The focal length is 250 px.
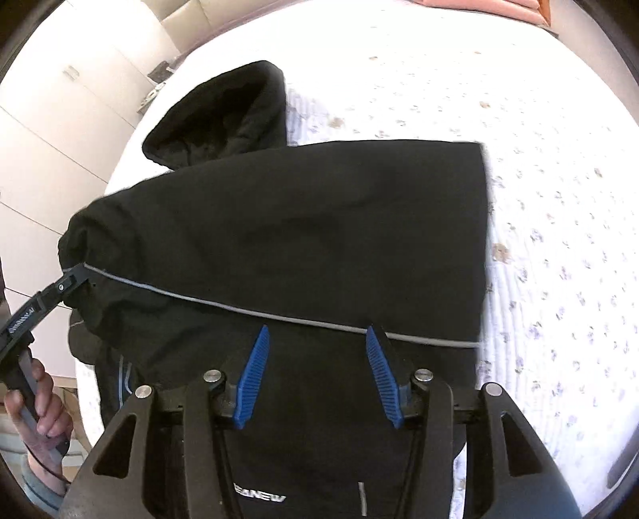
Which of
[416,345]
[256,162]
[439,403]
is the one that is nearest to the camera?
[439,403]

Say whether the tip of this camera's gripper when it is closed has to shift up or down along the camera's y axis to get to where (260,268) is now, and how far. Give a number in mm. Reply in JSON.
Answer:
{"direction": "up", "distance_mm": 35}

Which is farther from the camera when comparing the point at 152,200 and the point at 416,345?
the point at 152,200

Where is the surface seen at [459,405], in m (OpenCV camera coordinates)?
(0.047, 0.047, 0.064)

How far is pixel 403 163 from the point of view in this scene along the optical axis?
0.650ft

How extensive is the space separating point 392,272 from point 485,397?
0.411ft

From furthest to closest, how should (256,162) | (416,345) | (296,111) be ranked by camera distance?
(296,111) → (256,162) → (416,345)

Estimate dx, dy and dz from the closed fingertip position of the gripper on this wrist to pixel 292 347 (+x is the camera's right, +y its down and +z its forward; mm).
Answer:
(-24, 26, 53)

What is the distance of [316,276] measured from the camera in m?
0.19

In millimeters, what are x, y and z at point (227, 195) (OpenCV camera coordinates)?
(-95, -71, 226)

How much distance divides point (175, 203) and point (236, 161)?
8.8cm

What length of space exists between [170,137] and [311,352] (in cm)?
43.7

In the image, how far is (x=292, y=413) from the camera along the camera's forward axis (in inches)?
6.48

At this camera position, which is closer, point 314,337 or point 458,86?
point 314,337

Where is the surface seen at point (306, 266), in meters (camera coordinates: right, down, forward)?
(-0.013, 0.000, 0.198)

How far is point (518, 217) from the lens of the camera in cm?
18.6

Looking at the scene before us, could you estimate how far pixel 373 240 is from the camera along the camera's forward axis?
0.19 m

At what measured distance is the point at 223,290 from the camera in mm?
212

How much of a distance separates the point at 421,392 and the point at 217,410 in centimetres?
6.7

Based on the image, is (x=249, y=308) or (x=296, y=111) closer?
(x=249, y=308)

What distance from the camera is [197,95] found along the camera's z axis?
0.30 metres

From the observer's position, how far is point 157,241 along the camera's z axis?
234 mm

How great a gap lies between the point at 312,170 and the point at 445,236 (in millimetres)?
128

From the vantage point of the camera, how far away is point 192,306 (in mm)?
216

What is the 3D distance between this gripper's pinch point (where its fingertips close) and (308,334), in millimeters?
59

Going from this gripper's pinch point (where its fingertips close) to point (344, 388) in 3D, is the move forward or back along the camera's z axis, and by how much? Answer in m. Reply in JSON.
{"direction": "forward", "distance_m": 0.035}

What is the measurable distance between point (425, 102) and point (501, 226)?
7.70 inches
